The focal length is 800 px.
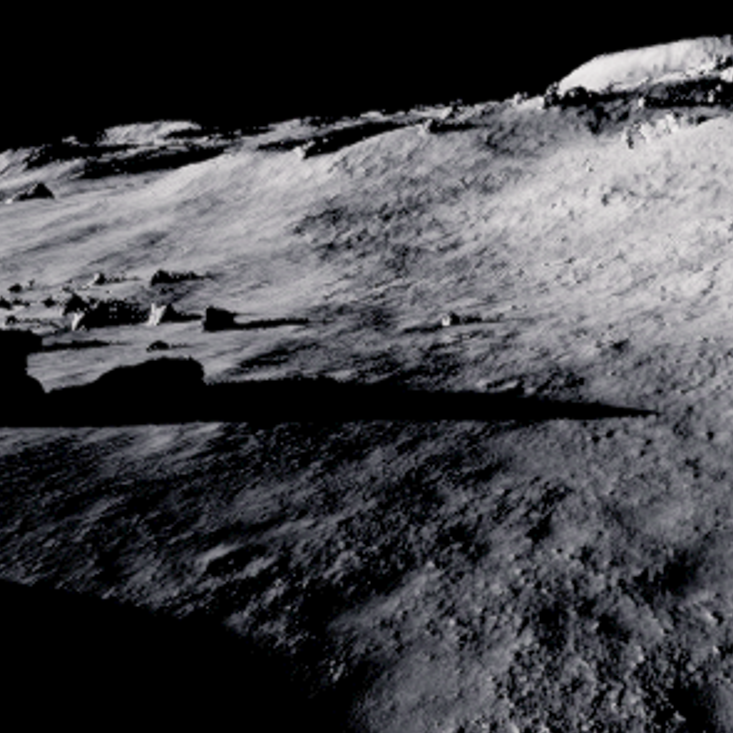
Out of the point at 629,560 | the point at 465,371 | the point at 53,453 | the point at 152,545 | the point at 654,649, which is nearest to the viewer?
the point at 654,649

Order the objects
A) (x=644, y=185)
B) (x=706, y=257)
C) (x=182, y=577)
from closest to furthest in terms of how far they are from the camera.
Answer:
(x=182, y=577), (x=706, y=257), (x=644, y=185)

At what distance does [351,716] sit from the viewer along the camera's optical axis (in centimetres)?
762

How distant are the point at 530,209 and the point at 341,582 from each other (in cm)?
5856

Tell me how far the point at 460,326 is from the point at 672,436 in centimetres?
1450

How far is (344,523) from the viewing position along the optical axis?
11549mm

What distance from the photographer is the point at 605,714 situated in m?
7.17

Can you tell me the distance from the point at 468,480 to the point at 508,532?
196 cm

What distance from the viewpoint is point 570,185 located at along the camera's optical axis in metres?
69.6

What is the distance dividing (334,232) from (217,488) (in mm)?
62699

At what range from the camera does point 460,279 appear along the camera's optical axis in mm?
44346

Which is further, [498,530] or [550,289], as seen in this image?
[550,289]

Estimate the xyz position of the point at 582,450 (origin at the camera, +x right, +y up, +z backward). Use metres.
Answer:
(3.67, -1.38, -13.42)

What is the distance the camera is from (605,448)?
1343 centimetres

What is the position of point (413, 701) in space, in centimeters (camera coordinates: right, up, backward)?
(50, -284, -769)

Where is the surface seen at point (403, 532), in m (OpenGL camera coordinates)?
(0.58, -2.08, -11.06)

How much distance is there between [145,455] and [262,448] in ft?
6.48

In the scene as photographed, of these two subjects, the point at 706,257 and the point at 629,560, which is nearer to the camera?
the point at 629,560

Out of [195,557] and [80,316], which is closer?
[195,557]

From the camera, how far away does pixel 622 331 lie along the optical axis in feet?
74.1

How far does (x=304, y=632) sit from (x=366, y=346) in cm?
1680

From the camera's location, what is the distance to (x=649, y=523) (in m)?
10.5

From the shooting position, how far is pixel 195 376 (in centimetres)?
2035
